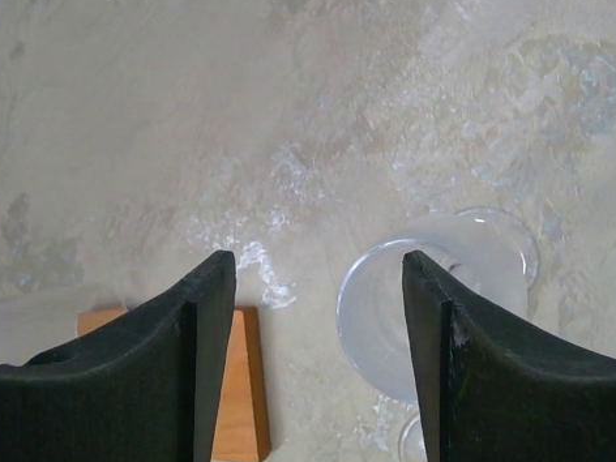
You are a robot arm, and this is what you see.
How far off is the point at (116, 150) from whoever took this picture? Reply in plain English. It's about 18.7in away.
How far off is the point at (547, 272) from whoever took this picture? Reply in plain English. It's about 12.5in away.
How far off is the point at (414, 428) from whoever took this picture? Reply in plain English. It's about 14.3in away.
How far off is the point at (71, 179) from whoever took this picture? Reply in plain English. It's about 19.8in away.
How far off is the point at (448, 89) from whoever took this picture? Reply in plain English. It's about 13.3in away.
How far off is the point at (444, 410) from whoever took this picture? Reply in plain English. It's about 4.1in away.
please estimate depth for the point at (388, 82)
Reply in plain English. About 14.0in.
